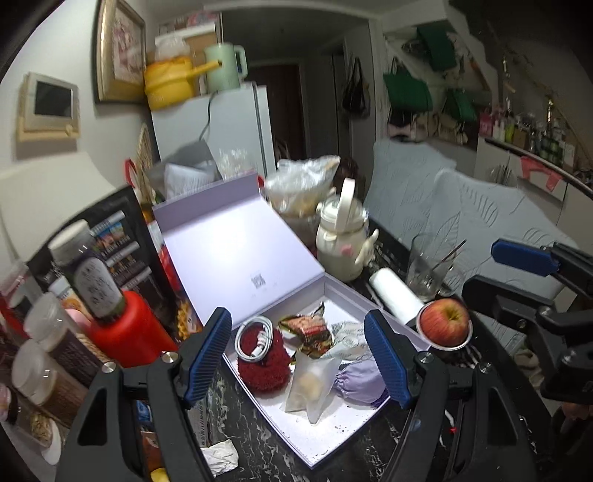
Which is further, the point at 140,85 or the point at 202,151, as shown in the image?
the point at 140,85

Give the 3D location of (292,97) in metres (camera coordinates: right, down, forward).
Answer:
(-0.047, -2.485, 3.081)

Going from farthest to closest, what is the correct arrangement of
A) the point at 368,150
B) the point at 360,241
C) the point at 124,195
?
1. the point at 368,150
2. the point at 360,241
3. the point at 124,195

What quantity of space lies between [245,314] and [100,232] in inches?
10.19

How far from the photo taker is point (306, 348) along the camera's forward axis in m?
0.29

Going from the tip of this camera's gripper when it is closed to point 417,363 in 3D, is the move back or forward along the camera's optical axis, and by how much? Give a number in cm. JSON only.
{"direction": "back", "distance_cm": 5.7}

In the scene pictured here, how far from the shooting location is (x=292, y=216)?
1.604ft

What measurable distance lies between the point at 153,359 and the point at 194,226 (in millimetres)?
249

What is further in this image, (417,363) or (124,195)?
(124,195)

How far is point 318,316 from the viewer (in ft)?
1.08

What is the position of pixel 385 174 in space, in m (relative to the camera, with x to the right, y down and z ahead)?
(0.381, -0.327, 0.875)

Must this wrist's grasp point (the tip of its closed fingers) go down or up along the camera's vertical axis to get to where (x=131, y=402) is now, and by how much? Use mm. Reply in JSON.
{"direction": "down", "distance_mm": 28}

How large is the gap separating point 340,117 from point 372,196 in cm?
221.7

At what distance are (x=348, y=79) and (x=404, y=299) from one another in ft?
7.49

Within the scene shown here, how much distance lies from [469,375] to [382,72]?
2085 millimetres

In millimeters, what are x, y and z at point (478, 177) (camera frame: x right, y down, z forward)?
(1333, -537, 1198)

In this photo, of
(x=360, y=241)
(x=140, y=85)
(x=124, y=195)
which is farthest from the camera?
(x=140, y=85)

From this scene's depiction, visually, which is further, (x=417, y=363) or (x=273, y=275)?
(x=273, y=275)

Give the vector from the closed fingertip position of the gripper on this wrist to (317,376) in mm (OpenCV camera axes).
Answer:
(25, 112, 106)

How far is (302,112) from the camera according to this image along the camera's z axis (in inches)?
128.31

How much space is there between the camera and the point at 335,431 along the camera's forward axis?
0.22 m

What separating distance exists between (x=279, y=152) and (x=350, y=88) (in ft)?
4.78

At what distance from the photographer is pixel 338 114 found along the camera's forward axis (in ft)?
8.49

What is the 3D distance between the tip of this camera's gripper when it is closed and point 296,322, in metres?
0.20

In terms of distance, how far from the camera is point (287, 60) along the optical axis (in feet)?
8.81

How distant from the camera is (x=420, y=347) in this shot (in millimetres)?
264

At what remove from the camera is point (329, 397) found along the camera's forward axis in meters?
0.26
